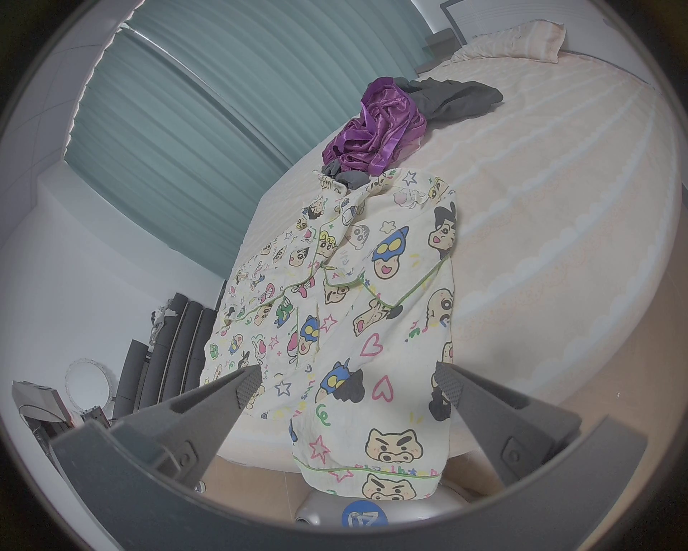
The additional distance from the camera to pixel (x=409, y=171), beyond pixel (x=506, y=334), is 137 mm.
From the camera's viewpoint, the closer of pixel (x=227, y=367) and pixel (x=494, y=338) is pixel (x=494, y=338).
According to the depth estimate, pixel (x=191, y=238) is 1660 mm from the camera.
